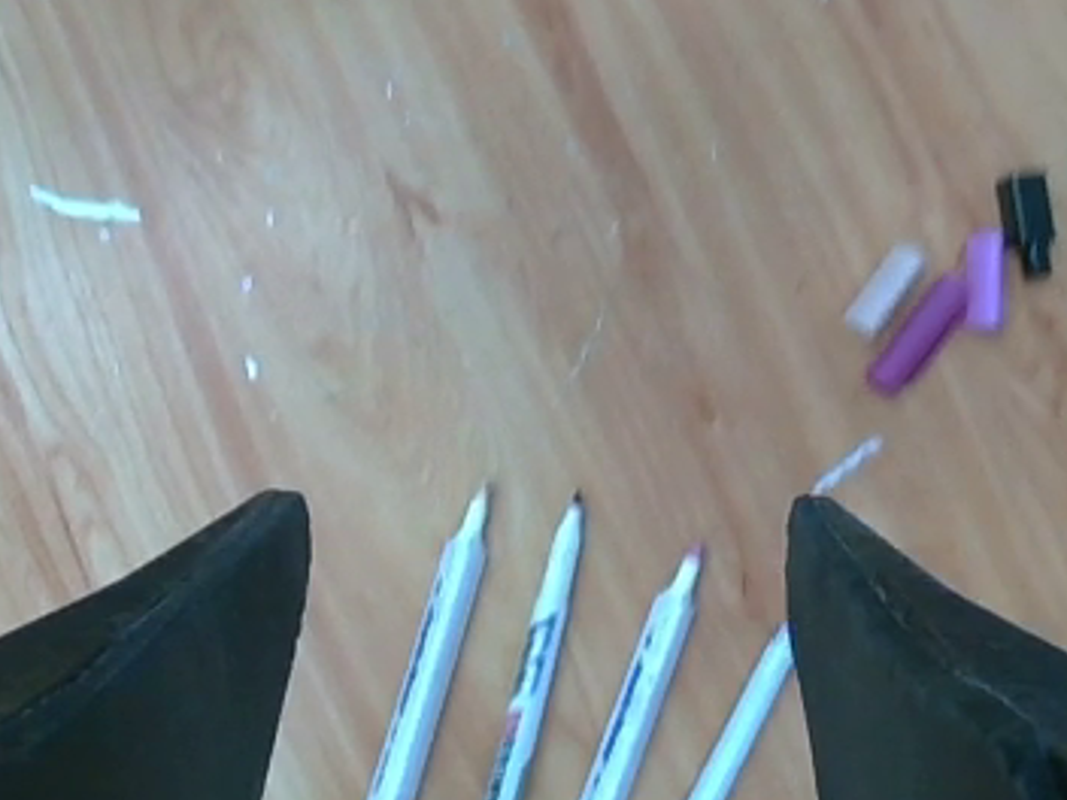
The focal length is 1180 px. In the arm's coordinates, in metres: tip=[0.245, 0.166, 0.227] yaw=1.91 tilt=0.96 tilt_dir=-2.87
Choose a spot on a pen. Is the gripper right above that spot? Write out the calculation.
Pen: pixel (559, 577)
Spot straight below the gripper: (503, 497)
Gap right in the picture ~ 0.016 m
Gap up in the picture ~ -0.024 m
Picture right, in the arm's axes = (cos(yaw), sin(yaw)) = (cos(1.91), sin(1.91)) = (-0.333, 0.943)
Picture up, in the arm's axes = (-sin(yaw), cos(yaw)) = (-0.943, -0.333)
Move = gap right * picture right + gap up * picture up = 0.016 * (-0.333, 0.943) + (-0.024) * (-0.943, -0.333) = (0.017, 0.023) m
Target = tip + move = (0.245, 0.166) + (0.017, 0.023) = (0.262, 0.189) m
Distance to move = sqrt(0.017**2 + 0.023**2) = 0.029 m
Lined up (within 0.02 m)? 0.029 >= 0.02, so no
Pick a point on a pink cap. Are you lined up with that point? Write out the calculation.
Pink cap: pixel (983, 250)
Spot straight below the gripper: (503, 497)
Gap right in the picture ~ 0.149 m
Gap up in the picture ~ 0.078 m
Picture right, in the arm's axes = (cos(yaw), sin(yaw)) = (cos(1.91), sin(1.91)) = (-0.333, 0.943)
Picture up, in the arm's axes = (-sin(yaw), cos(yaw)) = (-0.943, -0.333)
Move = gap right * picture right + gap up * picture up = 0.149 * (-0.333, 0.943) + 0.078 * (-0.943, -0.333) = (-0.123, 0.115) m
Target = tip + move = (0.245, 0.166) + (-0.123, 0.115) = (0.122, 0.281) m
Distance to move = sqrt((-0.123)**2 + 0.115**2) = 0.168 m
Lined up (within 0.02 m)? 0.168 >= 0.02, so no
